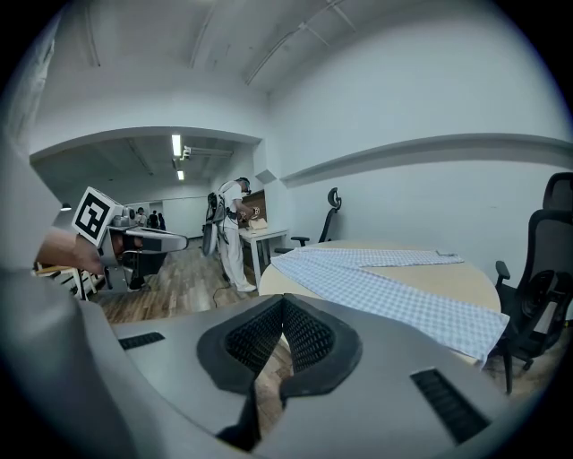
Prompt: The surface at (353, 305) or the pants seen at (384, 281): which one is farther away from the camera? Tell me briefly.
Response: The pants seen at (384, 281), by depth.

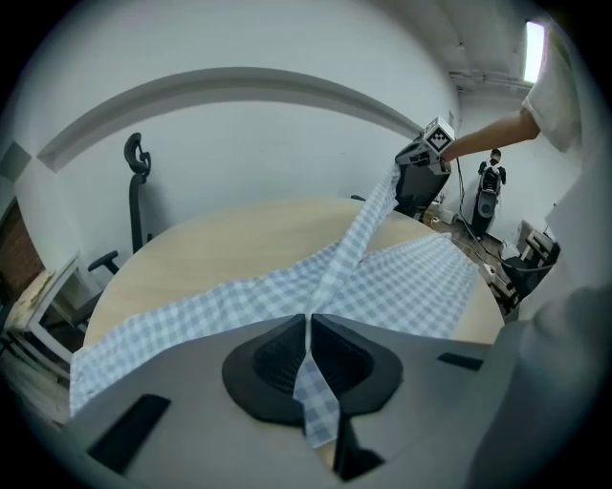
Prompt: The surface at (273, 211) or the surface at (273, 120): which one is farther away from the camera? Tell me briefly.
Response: The surface at (273, 120), by depth.

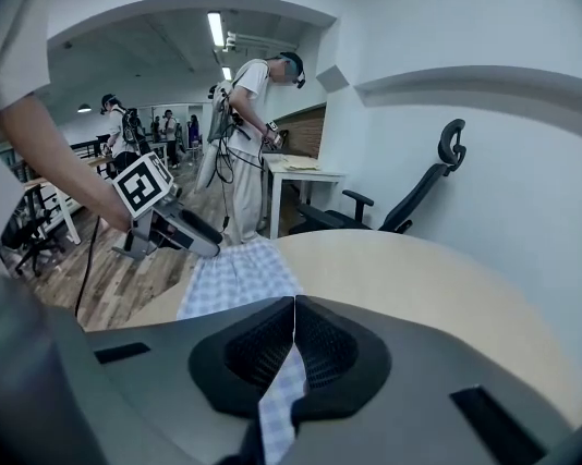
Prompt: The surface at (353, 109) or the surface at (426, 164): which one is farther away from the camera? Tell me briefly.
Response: The surface at (353, 109), by depth.

